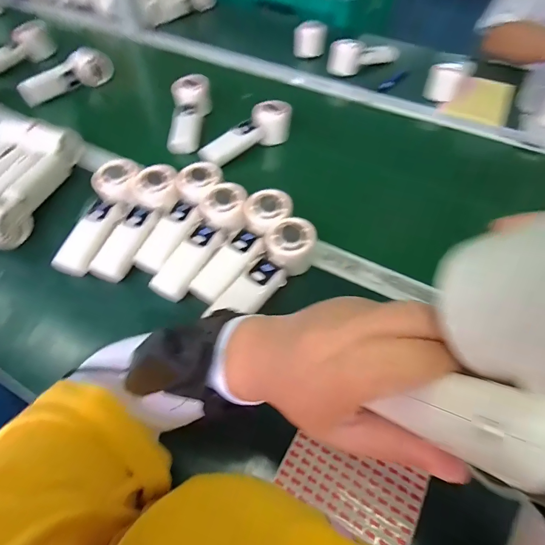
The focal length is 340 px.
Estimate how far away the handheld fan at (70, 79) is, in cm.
70.6
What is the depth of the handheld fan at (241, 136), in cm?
58.2
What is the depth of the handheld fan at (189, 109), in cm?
62.6
